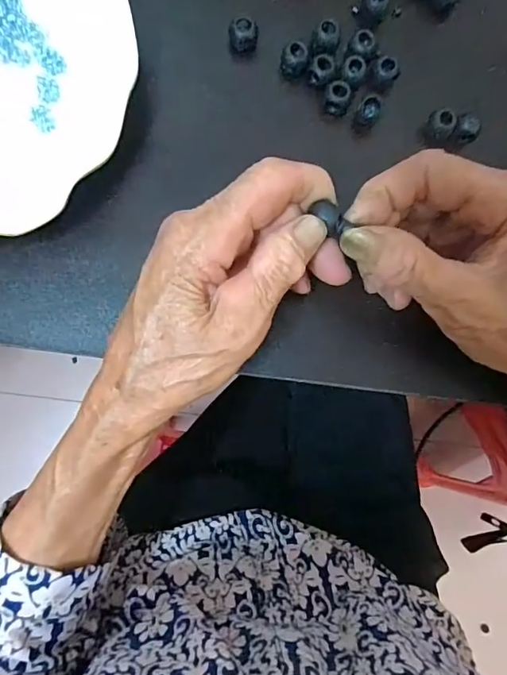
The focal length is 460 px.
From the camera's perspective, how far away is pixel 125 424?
0.198 meters

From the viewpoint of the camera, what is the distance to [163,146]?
26.0 centimetres

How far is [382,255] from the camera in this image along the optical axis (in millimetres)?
191

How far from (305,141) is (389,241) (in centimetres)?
11.5

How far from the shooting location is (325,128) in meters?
0.268

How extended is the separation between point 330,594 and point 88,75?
0.353 metres

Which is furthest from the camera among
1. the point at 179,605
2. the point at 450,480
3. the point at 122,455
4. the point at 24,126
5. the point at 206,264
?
the point at 450,480

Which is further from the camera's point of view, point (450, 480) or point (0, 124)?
point (450, 480)

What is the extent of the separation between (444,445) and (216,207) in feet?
2.963

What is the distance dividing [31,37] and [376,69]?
186 millimetres

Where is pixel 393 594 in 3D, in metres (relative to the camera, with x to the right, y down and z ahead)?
(0.094, 0.173, 0.310)

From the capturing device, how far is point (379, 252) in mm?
191

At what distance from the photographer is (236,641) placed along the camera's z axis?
265 millimetres

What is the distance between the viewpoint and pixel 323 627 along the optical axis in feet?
0.937

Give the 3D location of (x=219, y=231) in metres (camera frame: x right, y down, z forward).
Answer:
(-0.013, -0.041, 0.179)

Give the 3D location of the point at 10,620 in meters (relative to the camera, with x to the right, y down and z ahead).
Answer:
(-0.119, 0.139, 0.227)

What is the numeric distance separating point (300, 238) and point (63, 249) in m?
0.129

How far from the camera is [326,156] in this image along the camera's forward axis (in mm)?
270

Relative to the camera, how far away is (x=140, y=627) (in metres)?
0.265

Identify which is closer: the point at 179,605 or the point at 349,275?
the point at 349,275

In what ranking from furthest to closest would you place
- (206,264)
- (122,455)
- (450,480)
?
(450,480) → (122,455) → (206,264)

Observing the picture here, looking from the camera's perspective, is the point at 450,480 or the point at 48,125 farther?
the point at 450,480

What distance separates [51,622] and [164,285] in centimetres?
19.1
